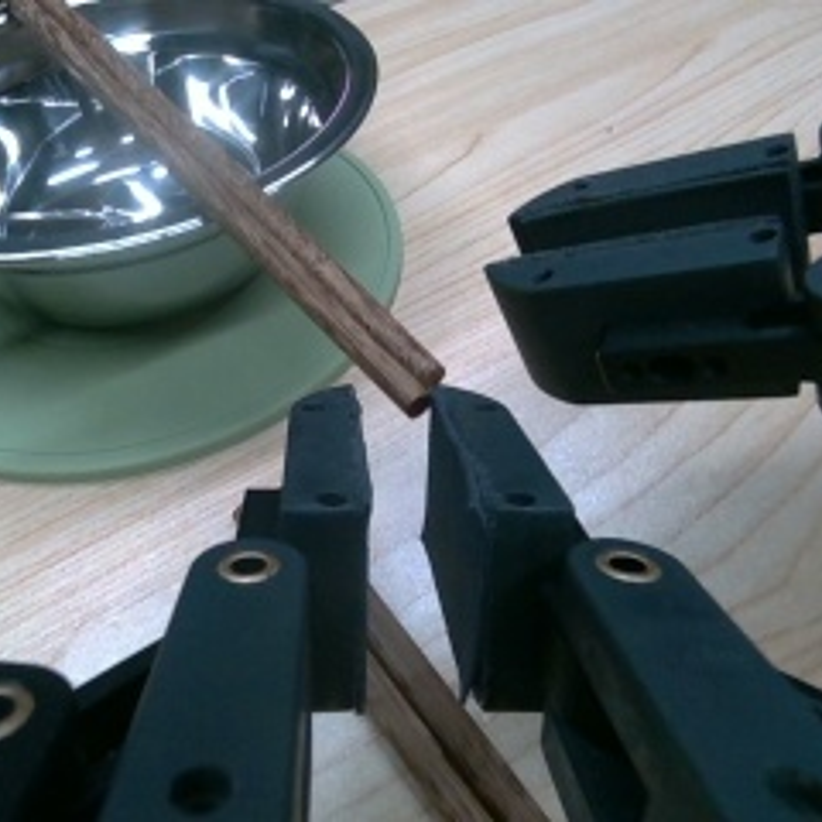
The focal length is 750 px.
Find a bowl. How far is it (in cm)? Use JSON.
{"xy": [111, 282], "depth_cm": 16.7}
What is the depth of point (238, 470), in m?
0.170
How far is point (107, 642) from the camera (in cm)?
14.5
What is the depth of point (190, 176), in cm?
14.6
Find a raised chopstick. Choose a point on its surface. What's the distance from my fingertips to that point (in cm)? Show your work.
Where the fingertips would meet: pixel (382, 460), depth ≈ 11.4 cm
Raised chopstick: pixel (248, 193), depth ≈ 13.7 cm
Ahead = object depth − fingertip depth = 13.7 − 11.4 = 2.3 cm
Right of the fingertips ≈ -2.3 cm
Down from the fingertips ≈ -4.8 cm
Straight-line distance = √(ahead² + right² + down²) = √(2.3² + (-2.3)² + (-4.8)²) = 5.8 cm
